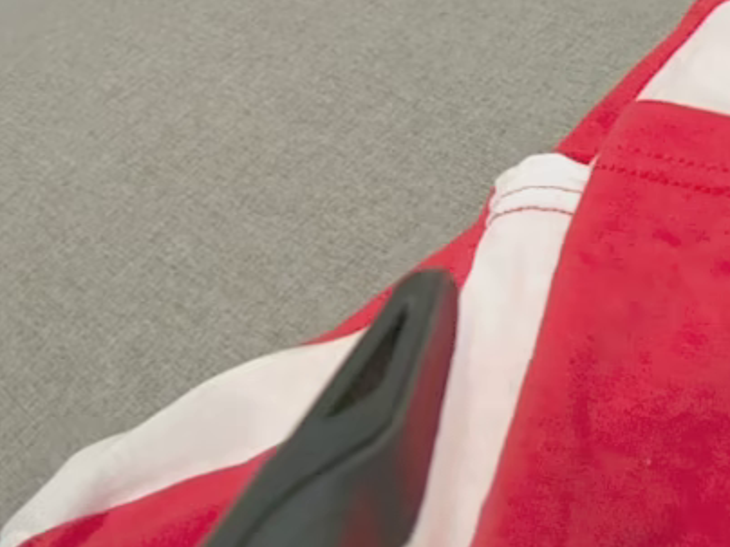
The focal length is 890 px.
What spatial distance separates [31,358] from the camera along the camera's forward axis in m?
0.308

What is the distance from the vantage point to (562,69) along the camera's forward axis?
0.288 metres

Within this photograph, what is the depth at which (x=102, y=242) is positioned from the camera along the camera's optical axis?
32.8 centimetres

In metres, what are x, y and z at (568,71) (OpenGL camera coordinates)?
(0.065, 0.067, -0.286)

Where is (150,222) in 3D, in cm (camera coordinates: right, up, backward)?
(-6.8, 1.7, -32.3)

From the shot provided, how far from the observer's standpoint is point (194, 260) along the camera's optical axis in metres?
0.304

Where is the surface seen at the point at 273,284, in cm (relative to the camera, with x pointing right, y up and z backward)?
(-2.6, -0.3, -28.4)

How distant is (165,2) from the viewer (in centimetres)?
41.5

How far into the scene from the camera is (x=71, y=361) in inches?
11.78

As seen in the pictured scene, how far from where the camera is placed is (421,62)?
319mm

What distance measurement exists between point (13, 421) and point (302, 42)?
0.530 ft

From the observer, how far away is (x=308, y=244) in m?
0.288

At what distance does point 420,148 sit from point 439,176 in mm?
16

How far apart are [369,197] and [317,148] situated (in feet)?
0.114

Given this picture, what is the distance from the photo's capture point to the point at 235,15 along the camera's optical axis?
0.387 metres
